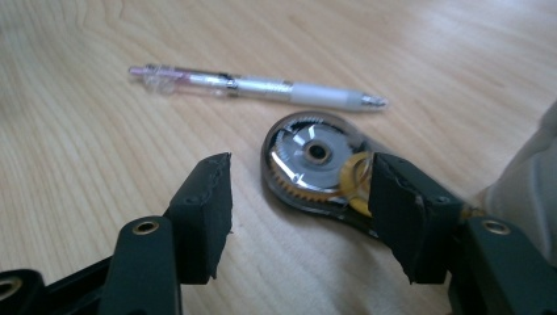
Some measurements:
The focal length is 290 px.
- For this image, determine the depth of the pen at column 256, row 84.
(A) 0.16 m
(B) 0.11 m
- A
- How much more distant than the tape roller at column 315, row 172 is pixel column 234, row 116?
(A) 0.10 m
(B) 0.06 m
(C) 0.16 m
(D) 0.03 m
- D
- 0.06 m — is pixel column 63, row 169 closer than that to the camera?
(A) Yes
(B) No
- B
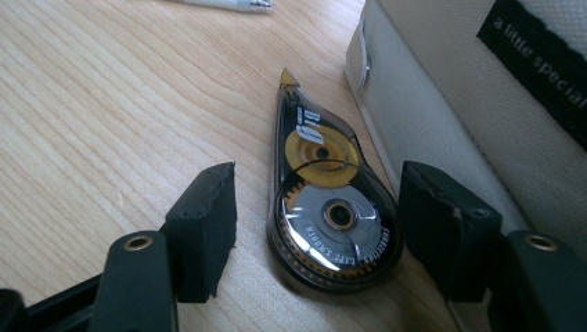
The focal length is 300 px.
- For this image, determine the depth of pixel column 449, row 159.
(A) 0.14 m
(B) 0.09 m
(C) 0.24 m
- B
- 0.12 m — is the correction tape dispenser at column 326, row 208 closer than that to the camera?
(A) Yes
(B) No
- A
